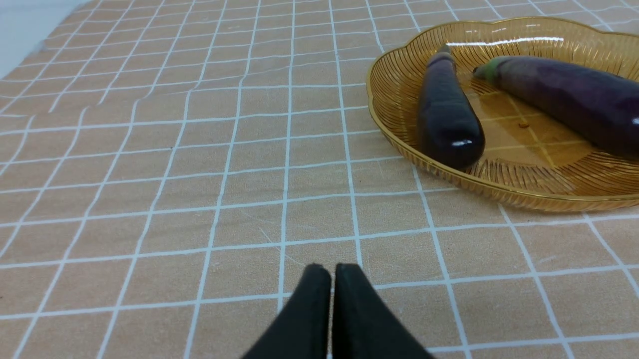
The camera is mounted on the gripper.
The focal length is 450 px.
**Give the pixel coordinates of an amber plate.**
(399, 60)

